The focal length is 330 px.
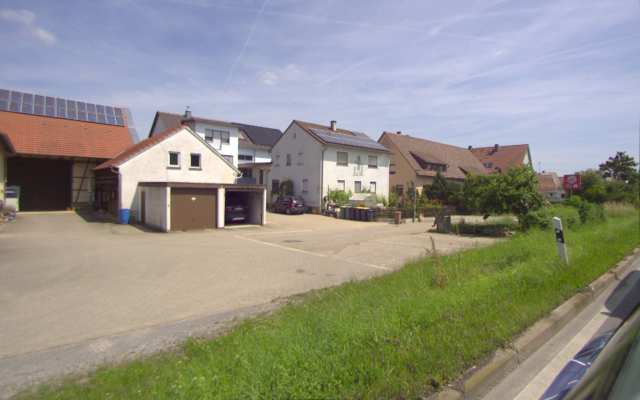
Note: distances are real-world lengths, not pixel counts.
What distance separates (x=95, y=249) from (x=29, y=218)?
15334mm

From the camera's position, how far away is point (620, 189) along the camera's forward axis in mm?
35902

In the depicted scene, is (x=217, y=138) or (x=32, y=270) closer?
(x=32, y=270)

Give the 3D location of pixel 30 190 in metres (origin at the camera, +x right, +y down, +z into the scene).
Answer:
(-23.50, -0.48, 27.30)

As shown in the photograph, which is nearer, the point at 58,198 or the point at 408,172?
the point at 58,198

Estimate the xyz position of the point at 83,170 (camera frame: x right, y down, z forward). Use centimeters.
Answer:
(-2076, -221, 2960)

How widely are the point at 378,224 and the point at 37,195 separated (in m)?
28.1

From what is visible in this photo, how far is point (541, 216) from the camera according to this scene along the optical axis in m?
15.7

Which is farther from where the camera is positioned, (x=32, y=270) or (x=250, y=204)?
(x=250, y=204)

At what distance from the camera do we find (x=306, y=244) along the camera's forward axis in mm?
14000

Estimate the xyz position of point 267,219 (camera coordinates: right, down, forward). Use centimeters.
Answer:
(-370, 175, 2541)

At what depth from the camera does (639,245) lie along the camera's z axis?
30.7 ft

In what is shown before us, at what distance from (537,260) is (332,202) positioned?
25495 mm

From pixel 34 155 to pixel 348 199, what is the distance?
27.2 metres

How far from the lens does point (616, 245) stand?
8.79 meters

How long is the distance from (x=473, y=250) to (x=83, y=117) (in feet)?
119

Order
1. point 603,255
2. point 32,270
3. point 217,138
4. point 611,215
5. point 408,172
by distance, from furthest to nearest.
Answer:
1. point 408,172
2. point 217,138
3. point 611,215
4. point 32,270
5. point 603,255

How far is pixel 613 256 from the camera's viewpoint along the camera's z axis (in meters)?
7.13

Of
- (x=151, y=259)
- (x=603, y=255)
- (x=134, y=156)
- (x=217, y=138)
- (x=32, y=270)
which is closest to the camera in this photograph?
(x=603, y=255)

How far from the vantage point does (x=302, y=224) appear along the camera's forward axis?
76.9ft

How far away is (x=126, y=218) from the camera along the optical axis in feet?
67.3

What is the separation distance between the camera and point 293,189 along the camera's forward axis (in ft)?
115

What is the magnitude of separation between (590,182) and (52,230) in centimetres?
5074
